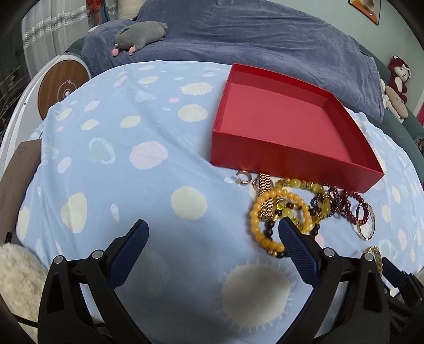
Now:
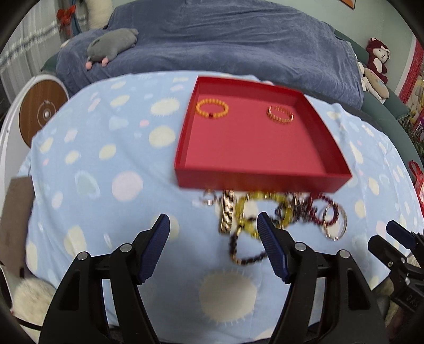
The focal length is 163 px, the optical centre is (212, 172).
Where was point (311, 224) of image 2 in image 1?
[345, 220]
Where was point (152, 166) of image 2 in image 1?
[180, 138]
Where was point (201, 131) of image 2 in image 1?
[235, 113]
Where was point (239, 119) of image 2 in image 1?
[273, 108]
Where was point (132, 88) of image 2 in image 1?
[162, 71]
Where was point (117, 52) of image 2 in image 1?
[145, 43]
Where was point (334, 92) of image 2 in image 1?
[356, 106]
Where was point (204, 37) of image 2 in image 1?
[233, 38]
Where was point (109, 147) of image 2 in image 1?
[132, 117]
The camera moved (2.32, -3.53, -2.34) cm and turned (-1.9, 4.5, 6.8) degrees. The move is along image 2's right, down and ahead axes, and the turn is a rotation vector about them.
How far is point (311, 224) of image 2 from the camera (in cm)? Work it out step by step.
In image 1: (345, 220)
Lens distortion: too large to triangulate
Estimated depth ≈ 18.1 cm
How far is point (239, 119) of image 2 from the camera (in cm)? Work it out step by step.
In image 1: (273, 108)
Lens distortion: too large to triangulate
Estimated depth ≈ 29.0 cm
